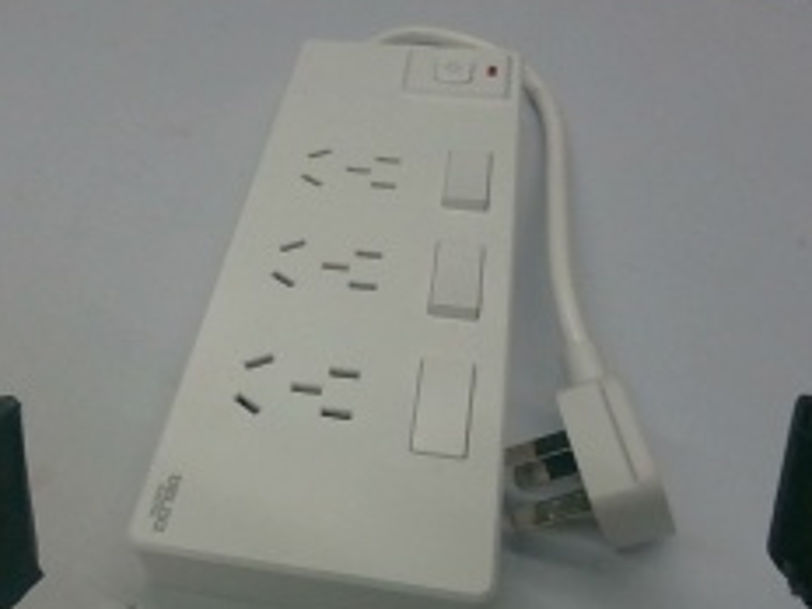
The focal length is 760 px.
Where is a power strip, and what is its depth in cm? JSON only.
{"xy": [320, 498], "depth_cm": 18.0}
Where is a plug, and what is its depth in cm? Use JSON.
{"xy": [589, 463], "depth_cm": 17.4}
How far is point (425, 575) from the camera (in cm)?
16.8
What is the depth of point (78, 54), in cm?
34.8
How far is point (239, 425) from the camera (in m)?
0.194
